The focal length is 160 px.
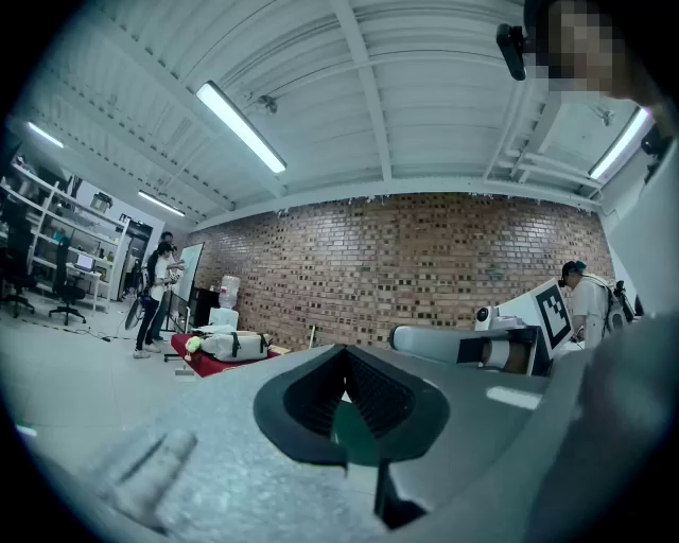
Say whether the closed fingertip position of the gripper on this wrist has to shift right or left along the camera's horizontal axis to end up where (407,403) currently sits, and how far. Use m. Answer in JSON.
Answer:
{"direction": "right", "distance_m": 0.019}

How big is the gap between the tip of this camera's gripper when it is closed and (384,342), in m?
1.43

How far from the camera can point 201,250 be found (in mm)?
1823

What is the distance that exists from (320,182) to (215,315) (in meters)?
2.32

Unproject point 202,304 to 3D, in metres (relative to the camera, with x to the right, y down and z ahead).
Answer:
(-2.060, 0.561, 1.887)

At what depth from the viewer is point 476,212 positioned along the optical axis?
132.7 cm

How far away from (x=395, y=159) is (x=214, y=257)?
3.41 metres

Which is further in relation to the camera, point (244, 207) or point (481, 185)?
point (244, 207)

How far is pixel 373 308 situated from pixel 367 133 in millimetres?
1813

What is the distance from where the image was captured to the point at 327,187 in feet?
6.91

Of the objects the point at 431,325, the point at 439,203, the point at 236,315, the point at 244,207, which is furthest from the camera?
the point at 244,207

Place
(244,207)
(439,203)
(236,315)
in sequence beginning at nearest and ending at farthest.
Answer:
(439,203) < (236,315) < (244,207)

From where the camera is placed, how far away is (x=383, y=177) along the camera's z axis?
70.11 inches

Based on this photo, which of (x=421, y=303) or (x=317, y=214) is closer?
(x=421, y=303)

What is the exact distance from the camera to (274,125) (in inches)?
52.56

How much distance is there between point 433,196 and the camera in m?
1.53

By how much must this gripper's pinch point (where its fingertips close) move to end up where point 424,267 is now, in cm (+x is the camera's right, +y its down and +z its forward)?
(75.9, -4.5, 128.3)

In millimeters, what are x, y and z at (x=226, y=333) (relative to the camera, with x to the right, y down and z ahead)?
(-616, 356, 711)

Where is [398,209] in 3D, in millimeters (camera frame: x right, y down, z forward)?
(609, -625, 1634)

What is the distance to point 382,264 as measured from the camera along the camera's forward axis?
1.54m

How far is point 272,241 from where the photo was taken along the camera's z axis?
84.09 inches

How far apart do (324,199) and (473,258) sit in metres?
1.84

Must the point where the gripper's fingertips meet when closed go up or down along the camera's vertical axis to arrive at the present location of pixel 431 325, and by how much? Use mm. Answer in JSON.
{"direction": "down", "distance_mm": 454}

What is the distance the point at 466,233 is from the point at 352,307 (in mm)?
1336

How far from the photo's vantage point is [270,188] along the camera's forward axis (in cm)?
215.8

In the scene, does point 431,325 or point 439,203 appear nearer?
point 431,325

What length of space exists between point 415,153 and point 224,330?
2.49 m
